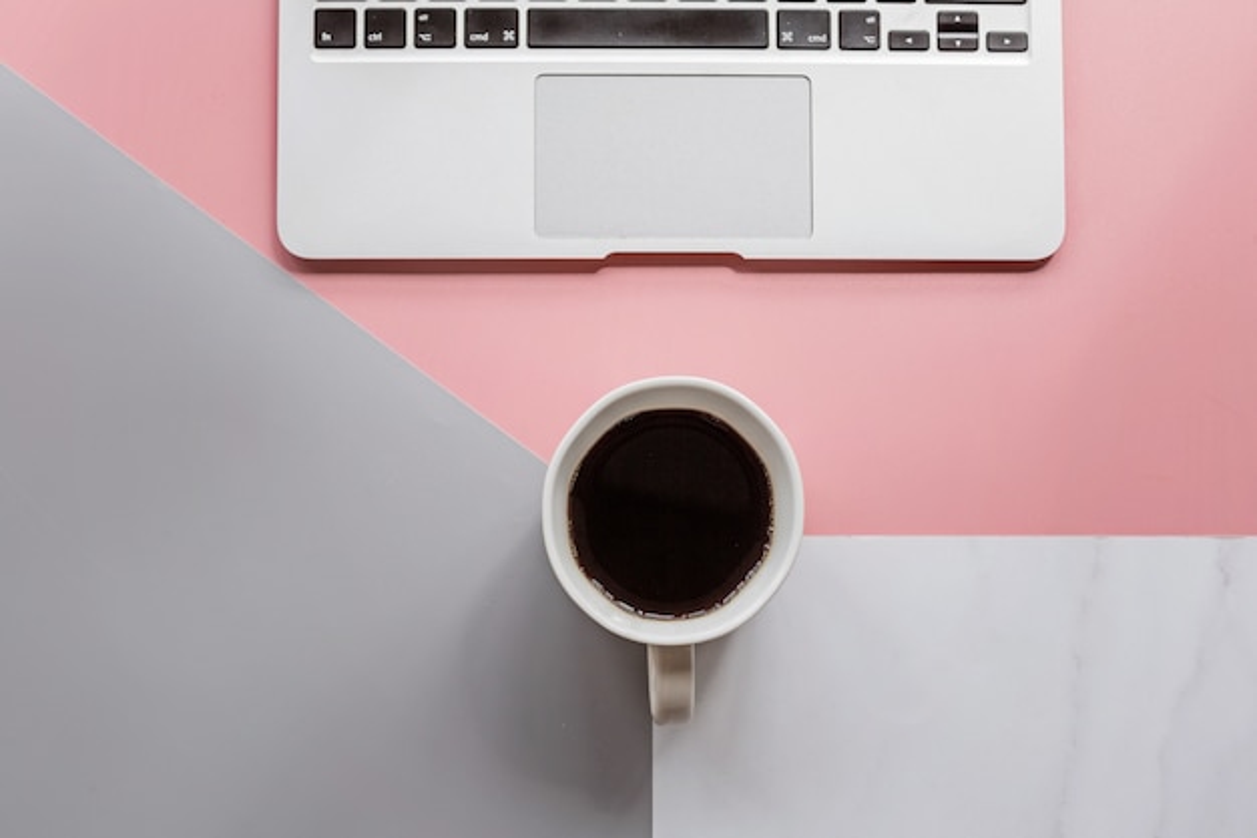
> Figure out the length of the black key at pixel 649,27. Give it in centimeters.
I make the black key at pixel 649,27 about 9.1 centimetres.
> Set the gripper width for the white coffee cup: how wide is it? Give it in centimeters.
Around 9.1 centimetres, I'd say.
